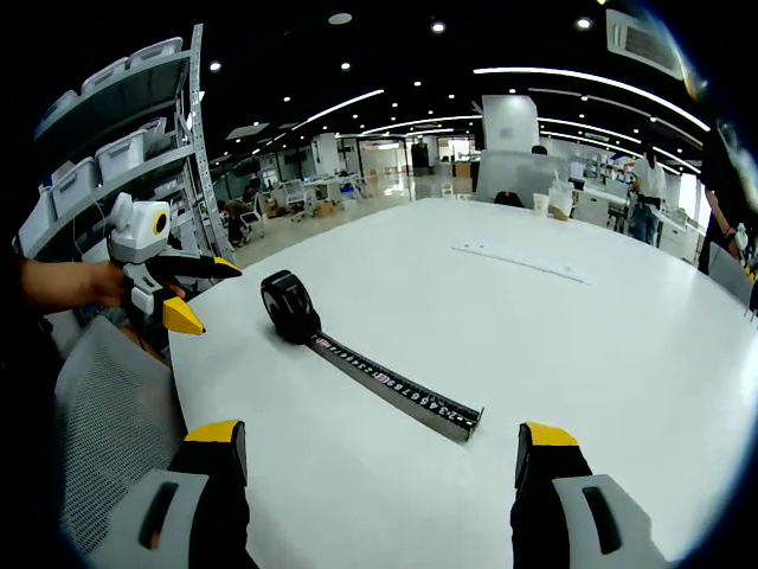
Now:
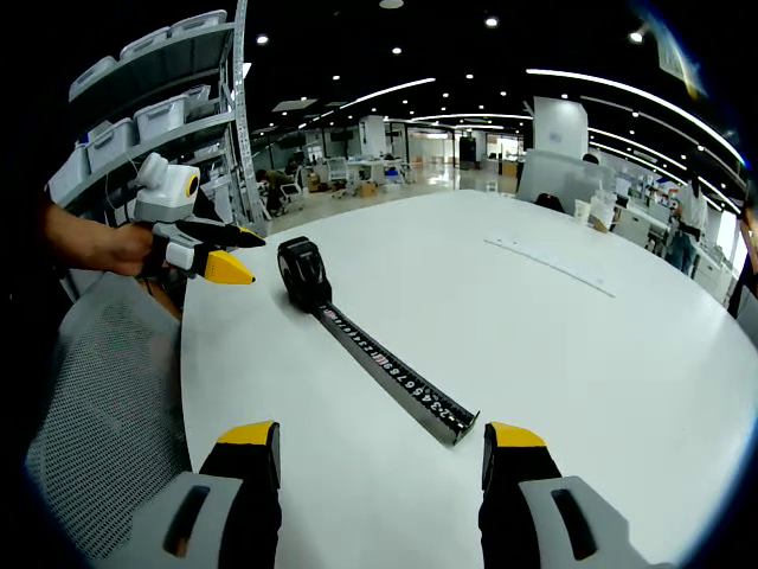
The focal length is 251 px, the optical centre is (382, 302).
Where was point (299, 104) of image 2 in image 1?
[252, 130]
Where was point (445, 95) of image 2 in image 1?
[395, 105]
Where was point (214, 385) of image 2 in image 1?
hidden
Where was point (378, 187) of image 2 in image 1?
[336, 206]
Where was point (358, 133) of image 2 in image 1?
[311, 153]
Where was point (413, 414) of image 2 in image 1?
[423, 421]
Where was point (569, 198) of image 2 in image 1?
[526, 192]
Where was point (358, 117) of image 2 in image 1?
[310, 137]
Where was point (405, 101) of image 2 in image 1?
[355, 115]
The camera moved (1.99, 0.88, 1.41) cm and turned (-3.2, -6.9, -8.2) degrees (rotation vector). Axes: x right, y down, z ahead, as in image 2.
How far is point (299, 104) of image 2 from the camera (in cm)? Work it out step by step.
Same point in image 1: (252, 130)
Lens distortion: too large to triangulate
Depth by eye ≈ 342.5 cm
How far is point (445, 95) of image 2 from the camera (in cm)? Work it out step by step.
Same point in image 1: (395, 105)
Lens distortion: too large to triangulate
Depth by eye ≈ 381.8 cm
